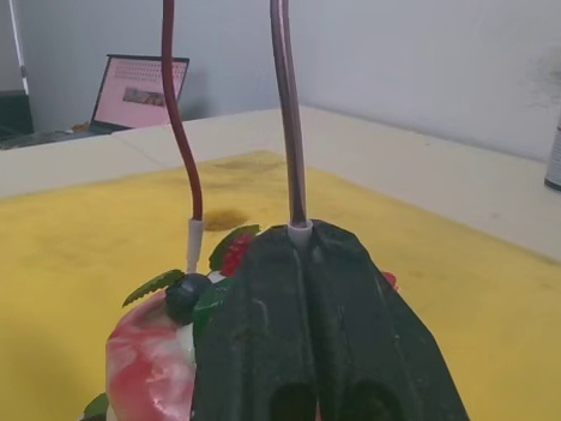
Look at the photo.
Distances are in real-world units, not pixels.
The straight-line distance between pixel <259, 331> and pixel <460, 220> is 403 mm.
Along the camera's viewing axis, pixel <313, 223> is 94 mm out.
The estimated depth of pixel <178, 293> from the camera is 127 mm.
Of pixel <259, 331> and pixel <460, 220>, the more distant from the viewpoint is pixel <460, 220>.
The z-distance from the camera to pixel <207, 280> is 132 mm.
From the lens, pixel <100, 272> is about 316 mm away.
